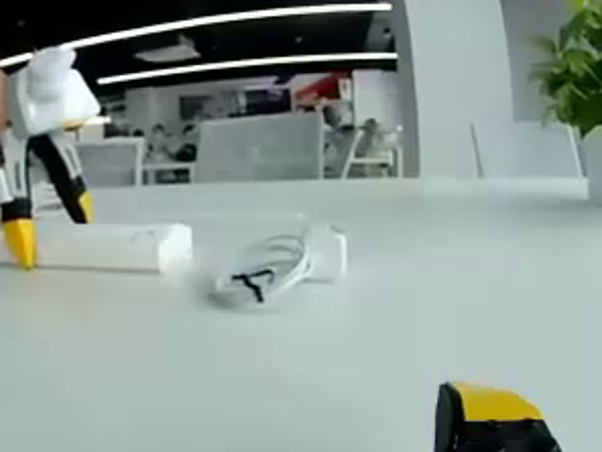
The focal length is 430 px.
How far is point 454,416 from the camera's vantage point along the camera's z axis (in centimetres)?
9.1

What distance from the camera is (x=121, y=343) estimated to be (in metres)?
0.223

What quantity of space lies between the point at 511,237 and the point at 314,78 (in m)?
4.506

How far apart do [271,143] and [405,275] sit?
1.124 m

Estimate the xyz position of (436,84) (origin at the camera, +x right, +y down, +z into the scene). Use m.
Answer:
(1.005, -0.969, 2.860)

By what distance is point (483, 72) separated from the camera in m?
2.821

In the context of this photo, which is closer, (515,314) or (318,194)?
(515,314)

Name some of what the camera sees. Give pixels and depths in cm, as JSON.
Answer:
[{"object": "strip", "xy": [88, 249], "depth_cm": 35.9}, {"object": "white charger", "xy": [285, 263], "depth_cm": 30.3}]

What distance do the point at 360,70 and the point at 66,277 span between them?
16.017 ft

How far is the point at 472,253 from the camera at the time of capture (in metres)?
0.427

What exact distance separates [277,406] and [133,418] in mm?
60

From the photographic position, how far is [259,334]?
0.247 m

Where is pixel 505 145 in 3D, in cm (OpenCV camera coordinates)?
(69.7, -25.0, 131.0)

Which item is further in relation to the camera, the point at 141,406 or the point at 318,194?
the point at 318,194

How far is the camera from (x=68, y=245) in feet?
1.182

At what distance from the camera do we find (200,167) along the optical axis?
1.484m

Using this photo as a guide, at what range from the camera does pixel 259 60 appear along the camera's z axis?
4.682 m

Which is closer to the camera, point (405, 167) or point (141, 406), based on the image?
point (141, 406)
